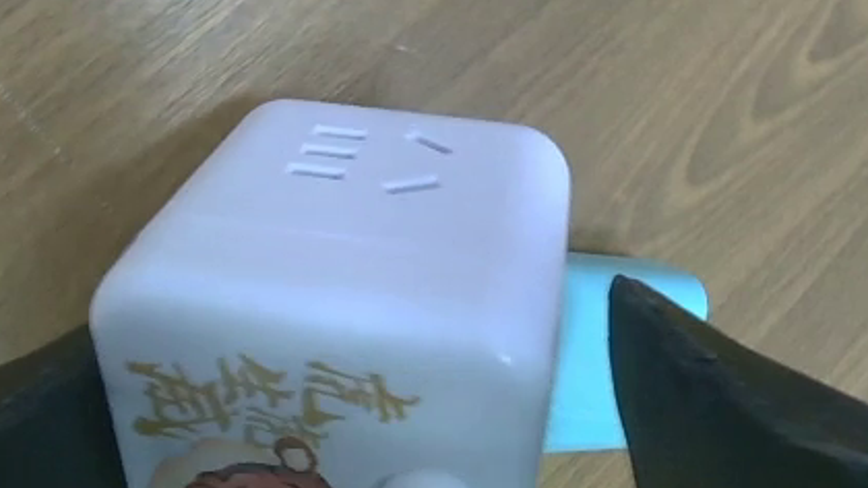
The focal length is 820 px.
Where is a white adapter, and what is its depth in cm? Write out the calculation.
Position in the image: (325, 331)
Opposite edges: (91, 315), (550, 388)
Span in the image = sqrt((550 - 91)^2 + (388 - 315)^2) = 465 px
Actual span ≈ 5.5 cm
Distance = focal length * actual span / span in the image = 820 * 5.5 / 465 = 9.7 cm
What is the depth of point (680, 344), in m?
0.110
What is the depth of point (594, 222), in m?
0.199
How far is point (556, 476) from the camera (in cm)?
21.1
